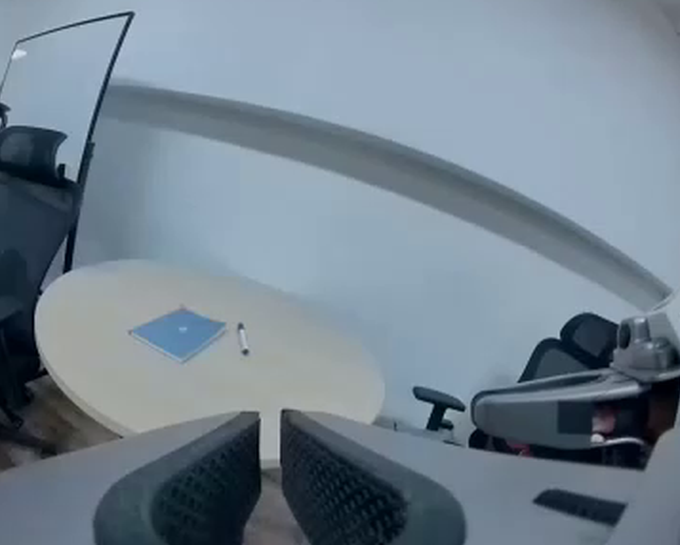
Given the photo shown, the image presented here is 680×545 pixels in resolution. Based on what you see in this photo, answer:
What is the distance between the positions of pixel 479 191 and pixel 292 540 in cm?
168.7

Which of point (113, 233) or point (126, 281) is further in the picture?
point (113, 233)

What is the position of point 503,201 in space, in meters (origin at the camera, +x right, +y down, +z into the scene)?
(0.771, -0.326, 1.296)

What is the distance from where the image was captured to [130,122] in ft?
4.096

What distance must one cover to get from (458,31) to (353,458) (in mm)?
1623

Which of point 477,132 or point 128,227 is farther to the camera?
point 128,227

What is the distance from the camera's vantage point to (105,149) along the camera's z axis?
1.271 meters

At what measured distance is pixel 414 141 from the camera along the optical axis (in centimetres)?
114.0

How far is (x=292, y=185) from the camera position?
130.2cm

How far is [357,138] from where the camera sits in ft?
4.034

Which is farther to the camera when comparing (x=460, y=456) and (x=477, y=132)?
(x=477, y=132)

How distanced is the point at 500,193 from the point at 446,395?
0.919 m

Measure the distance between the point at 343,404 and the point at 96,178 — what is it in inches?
72.41

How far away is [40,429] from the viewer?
0.761m

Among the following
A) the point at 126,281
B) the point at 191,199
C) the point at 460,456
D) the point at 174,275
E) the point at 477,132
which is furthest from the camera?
the point at 191,199

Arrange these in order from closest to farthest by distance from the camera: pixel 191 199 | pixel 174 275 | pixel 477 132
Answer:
pixel 174 275 < pixel 477 132 < pixel 191 199

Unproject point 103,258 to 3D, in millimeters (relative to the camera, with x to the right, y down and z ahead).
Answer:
(-1422, -93, 1376)

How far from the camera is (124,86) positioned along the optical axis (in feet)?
3.593

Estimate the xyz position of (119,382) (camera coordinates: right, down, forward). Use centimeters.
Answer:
(-38.6, 20.2, 39.8)

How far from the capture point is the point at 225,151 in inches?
50.37

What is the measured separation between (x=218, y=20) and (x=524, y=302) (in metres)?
2.028

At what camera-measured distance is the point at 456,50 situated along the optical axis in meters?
1.100

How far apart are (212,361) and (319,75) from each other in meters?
1.192
